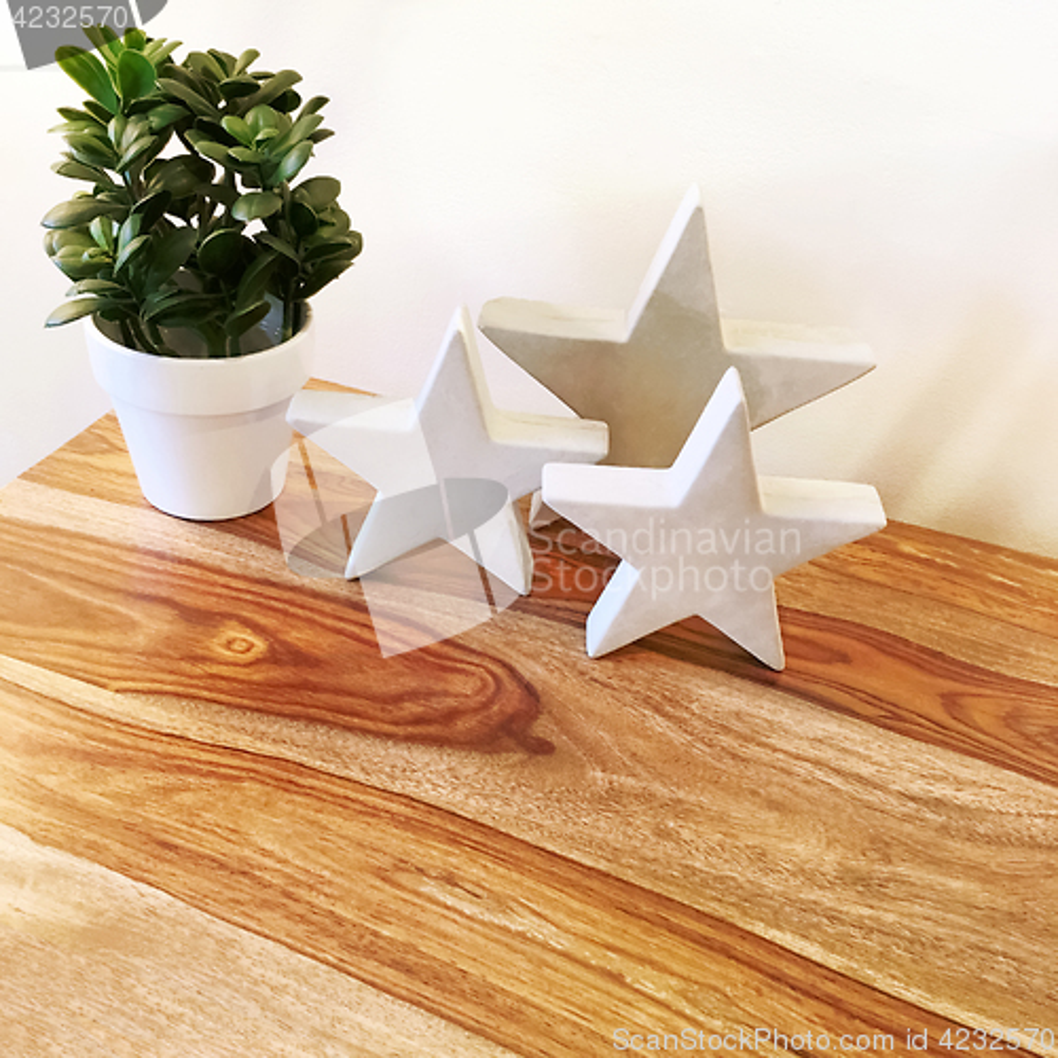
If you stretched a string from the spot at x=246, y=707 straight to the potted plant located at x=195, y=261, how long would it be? 209 mm
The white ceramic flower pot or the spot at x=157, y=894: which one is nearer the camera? the spot at x=157, y=894
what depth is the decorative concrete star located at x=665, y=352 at 728 mm
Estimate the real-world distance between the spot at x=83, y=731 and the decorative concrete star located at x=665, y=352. 324 mm
